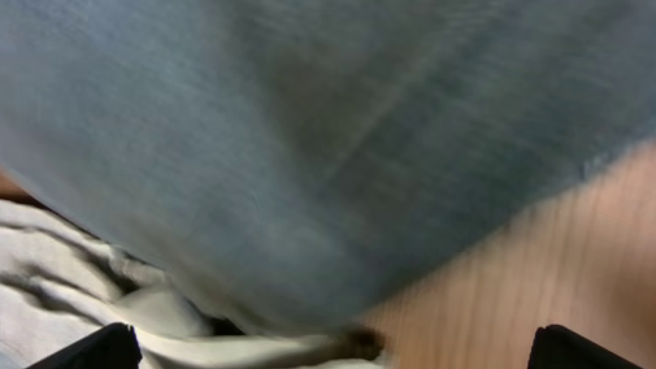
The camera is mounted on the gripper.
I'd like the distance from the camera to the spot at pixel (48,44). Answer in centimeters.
19.8 cm
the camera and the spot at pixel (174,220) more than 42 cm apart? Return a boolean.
false
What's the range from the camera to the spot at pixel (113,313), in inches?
8.3 in
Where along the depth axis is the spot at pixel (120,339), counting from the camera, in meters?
0.088 m
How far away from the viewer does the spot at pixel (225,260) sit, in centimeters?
21.5 cm
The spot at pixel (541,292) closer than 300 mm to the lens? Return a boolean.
true
